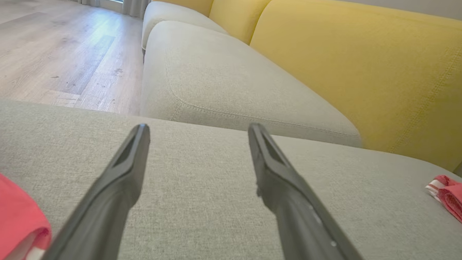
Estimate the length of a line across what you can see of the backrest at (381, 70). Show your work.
Actual span ≈ 40.7 cm
Opposite edges: (363, 140), (398, 10)
Span in the image = √((398 - 363)² + (140 - 10)²) = 135 px
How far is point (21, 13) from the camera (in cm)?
202.5
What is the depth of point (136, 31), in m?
2.58
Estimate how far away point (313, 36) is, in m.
1.02
